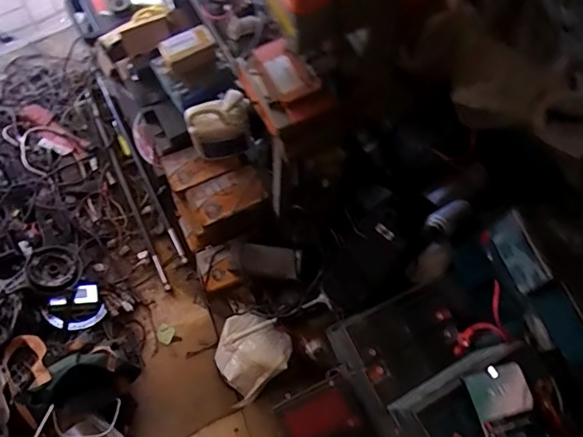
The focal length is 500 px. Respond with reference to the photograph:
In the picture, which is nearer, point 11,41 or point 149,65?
point 149,65

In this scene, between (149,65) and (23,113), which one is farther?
(23,113)

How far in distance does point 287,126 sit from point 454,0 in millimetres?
308

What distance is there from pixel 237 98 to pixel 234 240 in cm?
34.7

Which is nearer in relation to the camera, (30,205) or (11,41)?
(30,205)

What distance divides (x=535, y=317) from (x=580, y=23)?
1.435 ft

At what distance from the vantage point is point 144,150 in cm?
126.9

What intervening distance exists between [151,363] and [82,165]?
21.33 inches

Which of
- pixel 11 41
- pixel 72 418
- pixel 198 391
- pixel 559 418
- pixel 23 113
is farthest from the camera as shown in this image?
pixel 11 41

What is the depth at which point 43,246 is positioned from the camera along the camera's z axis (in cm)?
121.0

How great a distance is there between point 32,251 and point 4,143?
324 millimetres

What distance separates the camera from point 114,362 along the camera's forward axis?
3.503ft

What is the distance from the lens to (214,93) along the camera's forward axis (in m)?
1.12

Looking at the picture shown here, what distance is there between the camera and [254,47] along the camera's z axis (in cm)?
83.5

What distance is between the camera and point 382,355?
815mm

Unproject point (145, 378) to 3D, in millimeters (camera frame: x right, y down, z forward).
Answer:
(-352, 385, 1204)

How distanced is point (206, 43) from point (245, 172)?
0.967ft

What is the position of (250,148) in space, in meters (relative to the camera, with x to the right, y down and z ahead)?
(-0.095, -0.161, 1.157)

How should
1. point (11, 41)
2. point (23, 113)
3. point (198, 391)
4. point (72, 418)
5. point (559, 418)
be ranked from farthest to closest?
1. point (11, 41)
2. point (23, 113)
3. point (198, 391)
4. point (72, 418)
5. point (559, 418)

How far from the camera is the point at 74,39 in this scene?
4.522ft

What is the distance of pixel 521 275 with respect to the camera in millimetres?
674

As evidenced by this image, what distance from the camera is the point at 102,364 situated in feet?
3.40

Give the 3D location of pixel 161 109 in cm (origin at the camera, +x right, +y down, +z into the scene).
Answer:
(-29.7, -25.0, 114.3)
